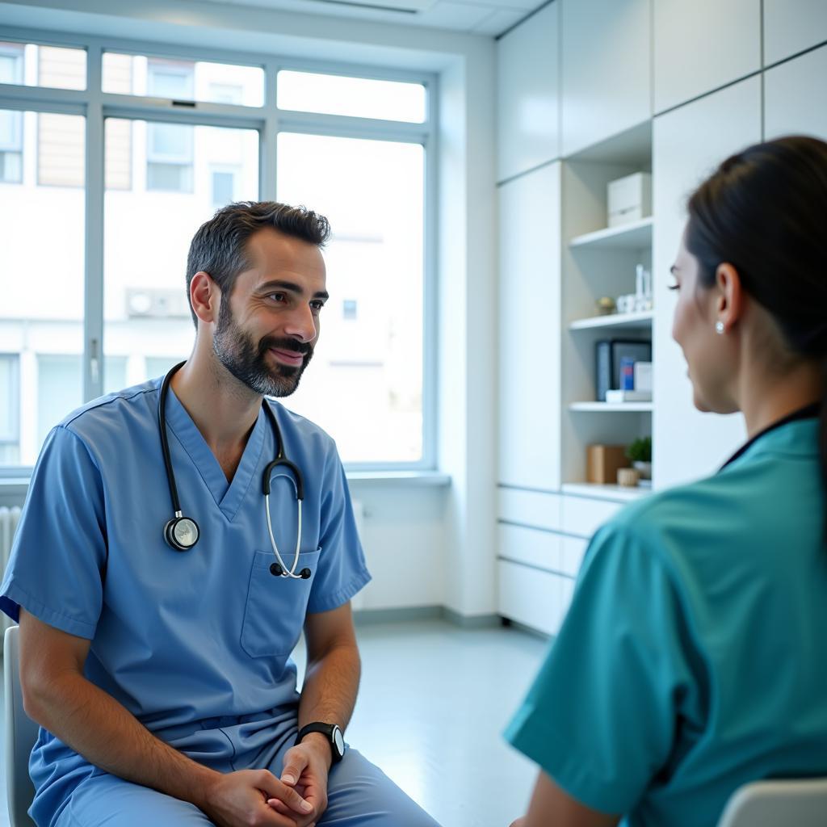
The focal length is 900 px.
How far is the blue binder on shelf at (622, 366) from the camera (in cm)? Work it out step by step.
Edges: (604, 340), (604, 400)
Physical size ≈ 27.4 cm
Size in pixels = 400 - 340 = 60 px
Depth = focal length × physical size / size in pixels = 900 × 27.4 / 60 = 411.0 cm
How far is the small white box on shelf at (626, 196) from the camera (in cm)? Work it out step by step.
Edges: (629, 175), (629, 224)
Physical size ≈ 21.3 cm
Size in pixels = 224 - 175 = 49 px
Depth = focal length × physical size / size in pixels = 900 × 21.3 / 49 = 391.2 cm
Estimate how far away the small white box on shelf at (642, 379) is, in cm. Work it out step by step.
Edges: (643, 362), (643, 395)
Physical size ≈ 14.6 cm
Size in pixels = 395 - 362 = 33 px
Depth = focal length × physical size / size in pixels = 900 × 14.6 / 33 = 398.2 cm
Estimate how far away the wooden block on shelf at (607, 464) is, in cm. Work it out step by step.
Edges: (586, 464), (629, 464)
Physical size ≈ 19.4 cm
Size in pixels = 629 - 586 = 43 px
Depth = focal length × physical size / size in pixels = 900 × 19.4 / 43 = 406.0 cm
